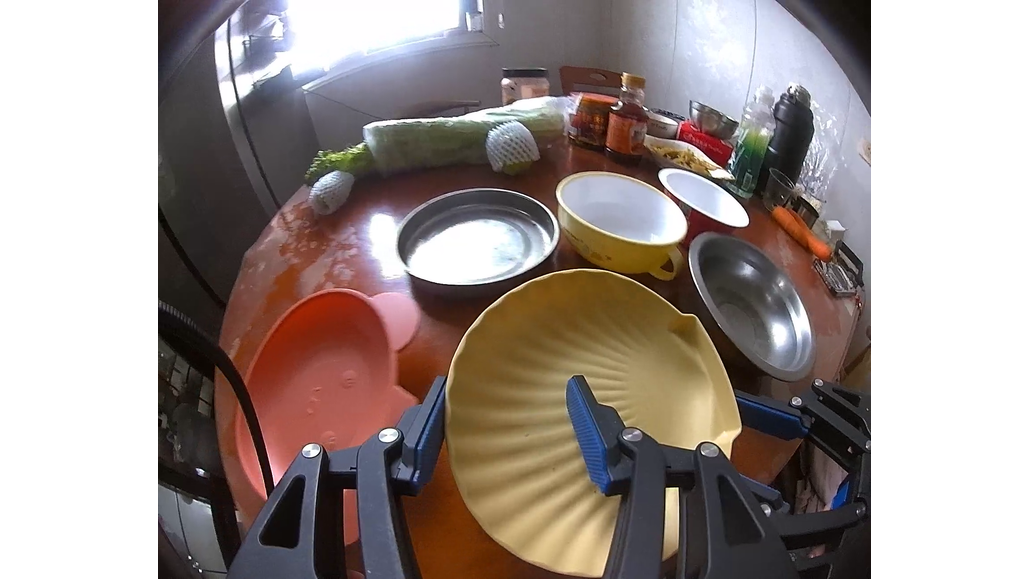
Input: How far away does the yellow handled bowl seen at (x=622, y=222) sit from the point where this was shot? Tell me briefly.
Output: Roughly 0.240 m.
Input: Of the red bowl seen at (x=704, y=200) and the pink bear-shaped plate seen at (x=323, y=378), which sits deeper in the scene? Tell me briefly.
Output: I'd go with the red bowl.
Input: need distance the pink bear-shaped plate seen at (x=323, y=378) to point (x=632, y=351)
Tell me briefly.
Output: 0.196 m or so.
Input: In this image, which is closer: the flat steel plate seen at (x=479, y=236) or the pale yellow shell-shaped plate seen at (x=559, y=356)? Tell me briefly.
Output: The pale yellow shell-shaped plate.
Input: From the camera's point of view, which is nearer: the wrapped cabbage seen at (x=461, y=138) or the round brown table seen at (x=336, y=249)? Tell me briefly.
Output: Closer: the round brown table
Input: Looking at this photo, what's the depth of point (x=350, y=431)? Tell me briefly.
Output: Maybe 0.132 m.
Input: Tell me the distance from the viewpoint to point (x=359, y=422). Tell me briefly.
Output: Its depth is about 0.137 m.
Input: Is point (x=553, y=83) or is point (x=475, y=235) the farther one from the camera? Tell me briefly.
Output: Point (x=553, y=83), by depth.
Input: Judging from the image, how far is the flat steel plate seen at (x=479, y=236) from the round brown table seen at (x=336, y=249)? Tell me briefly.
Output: Approximately 0.159 m.
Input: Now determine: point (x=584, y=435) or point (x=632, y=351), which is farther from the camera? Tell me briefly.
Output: Point (x=632, y=351) is further away.
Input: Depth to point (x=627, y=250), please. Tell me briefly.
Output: Roughly 0.174 m.
